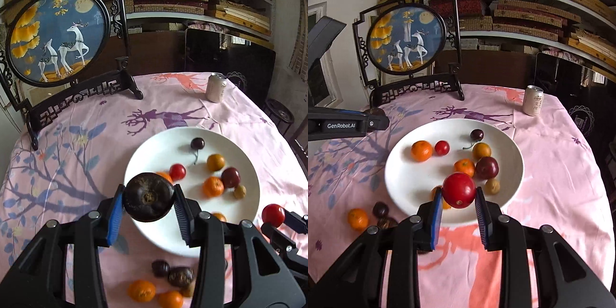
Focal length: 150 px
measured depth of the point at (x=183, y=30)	0.842 m
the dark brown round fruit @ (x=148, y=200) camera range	0.106 m
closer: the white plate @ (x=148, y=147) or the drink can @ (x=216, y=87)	the white plate
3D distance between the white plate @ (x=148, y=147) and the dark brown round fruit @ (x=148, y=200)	0.186 m
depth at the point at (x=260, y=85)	1.050 m
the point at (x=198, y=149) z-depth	0.296 m
